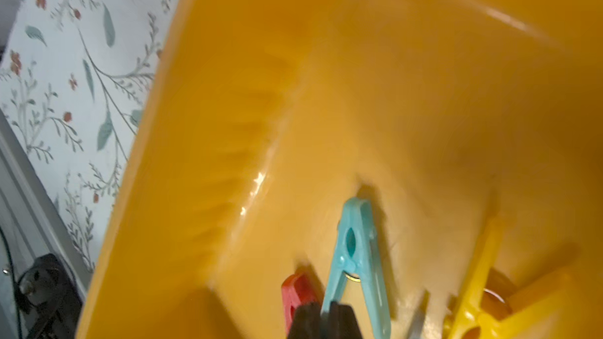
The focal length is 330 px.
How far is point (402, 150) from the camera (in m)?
0.139
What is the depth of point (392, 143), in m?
0.140
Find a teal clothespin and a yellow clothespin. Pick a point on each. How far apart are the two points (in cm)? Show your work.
Teal clothespin: at (355, 263), depth ≈ 13.9 cm
Yellow clothespin: at (481, 325), depth ≈ 12.0 cm
Difference across the image ≈ 4.6 cm
Depth difference = 13.9 - 12.0 = 1.9 cm
Distance = √(difference across the image² + depth difference²) = √(4.6² + 1.9²) = 5.0 cm
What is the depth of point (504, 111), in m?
0.122
